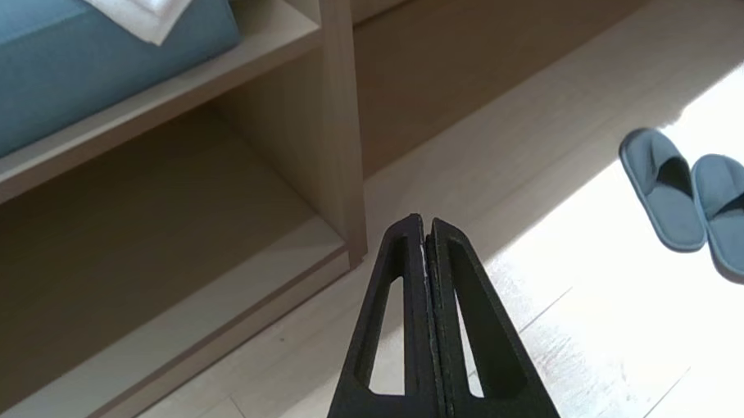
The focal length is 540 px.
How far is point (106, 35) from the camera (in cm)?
41.6
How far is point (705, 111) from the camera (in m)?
1.064
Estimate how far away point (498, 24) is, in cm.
124.5
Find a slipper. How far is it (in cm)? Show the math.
Location: (655, 163)
Opposite edges: (641, 202), (690, 178)
Apparent size = √((690 - 641)² + (202 - 178)²) = 55 px
True size ≈ 9.0 cm
Depth = focal length · true size / apparent size = 540 · 9.0 / 55 = 88.4 cm
